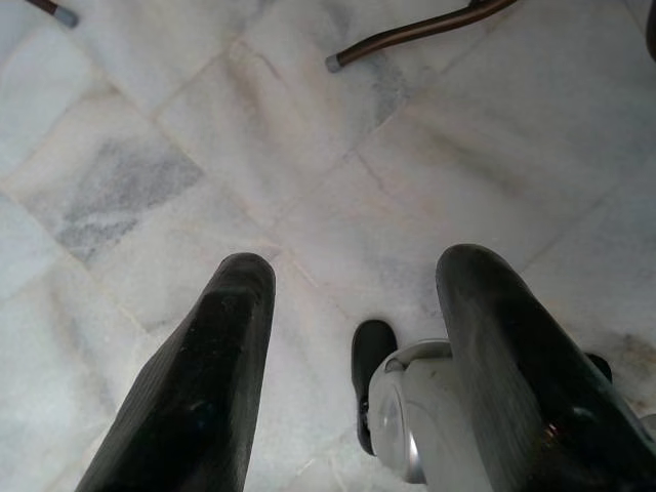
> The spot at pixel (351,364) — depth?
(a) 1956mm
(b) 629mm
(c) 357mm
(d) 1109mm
(b)
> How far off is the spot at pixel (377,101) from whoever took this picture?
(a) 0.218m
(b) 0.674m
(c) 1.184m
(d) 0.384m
(b)
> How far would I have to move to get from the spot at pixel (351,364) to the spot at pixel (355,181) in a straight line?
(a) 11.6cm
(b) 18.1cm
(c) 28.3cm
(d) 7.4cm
(c)
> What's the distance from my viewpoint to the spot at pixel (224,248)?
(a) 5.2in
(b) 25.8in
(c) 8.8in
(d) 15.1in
(b)
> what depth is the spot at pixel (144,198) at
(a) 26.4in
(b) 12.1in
(a)
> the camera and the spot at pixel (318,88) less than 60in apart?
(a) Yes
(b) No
(a)
